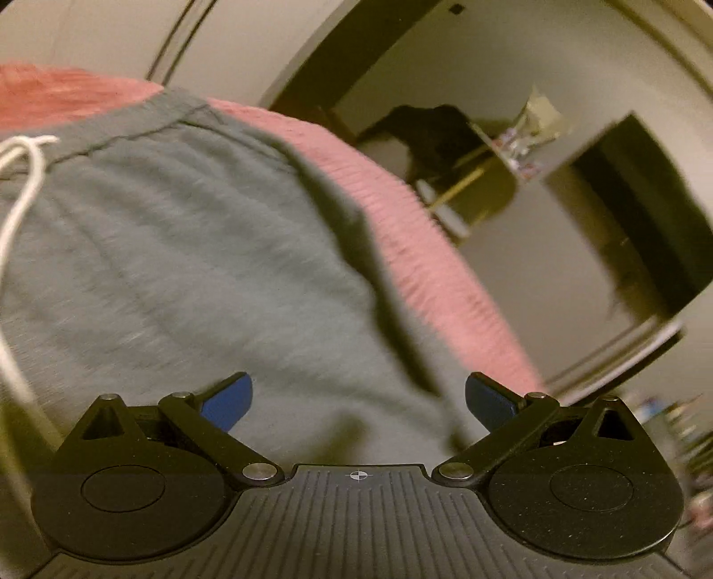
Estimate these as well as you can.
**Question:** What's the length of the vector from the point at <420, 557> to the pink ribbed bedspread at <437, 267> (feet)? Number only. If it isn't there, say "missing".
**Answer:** 1.5

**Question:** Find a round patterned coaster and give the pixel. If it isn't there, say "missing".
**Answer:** missing

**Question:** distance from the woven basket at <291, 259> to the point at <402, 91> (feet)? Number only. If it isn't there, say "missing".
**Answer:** missing

